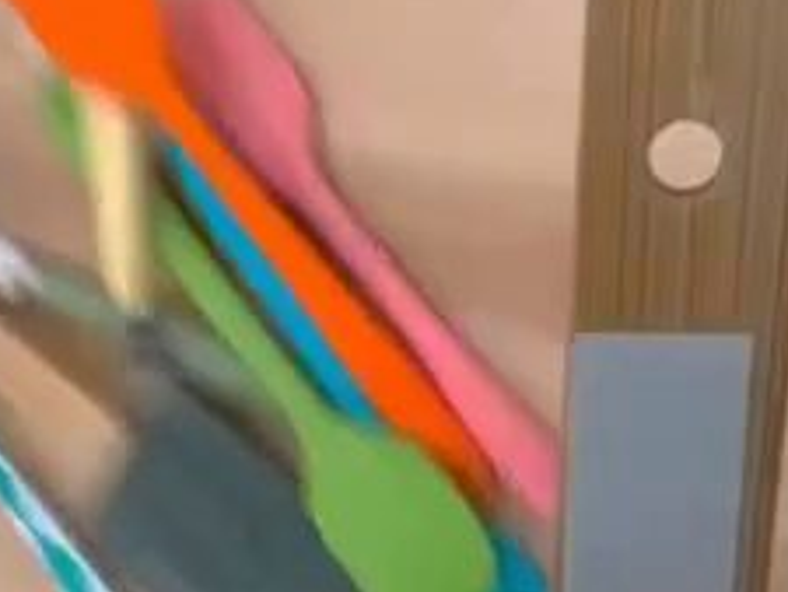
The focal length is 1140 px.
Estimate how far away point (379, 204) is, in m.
0.323
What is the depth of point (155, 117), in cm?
31.7
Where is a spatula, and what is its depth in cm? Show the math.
Position in the image: (684, 334)
Endpoints: (565, 462), (774, 477)
Apparent size = √((774 − 565)² + (477 − 462)²) = 210 px
Actual size ≈ 1.4 cm
Depth = focal length × actual size ÷ apparent size = 1140 × 1.4 ÷ 210 = 7.6 cm
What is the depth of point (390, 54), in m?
0.317
